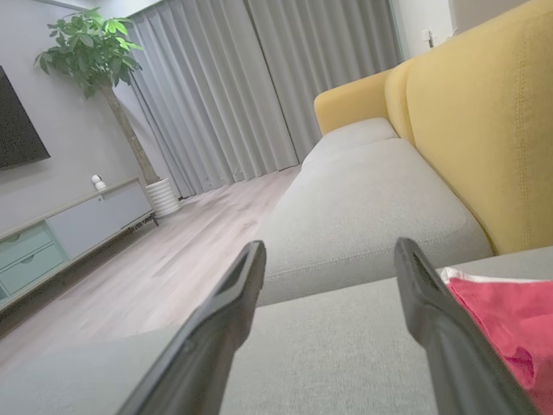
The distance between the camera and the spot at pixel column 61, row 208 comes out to 247.2 cm.
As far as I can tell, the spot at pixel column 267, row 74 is 370.4 cm from the camera.
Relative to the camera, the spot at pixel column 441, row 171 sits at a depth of 93.8 cm.
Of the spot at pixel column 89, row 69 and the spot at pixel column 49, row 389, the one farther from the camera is the spot at pixel column 89, row 69.
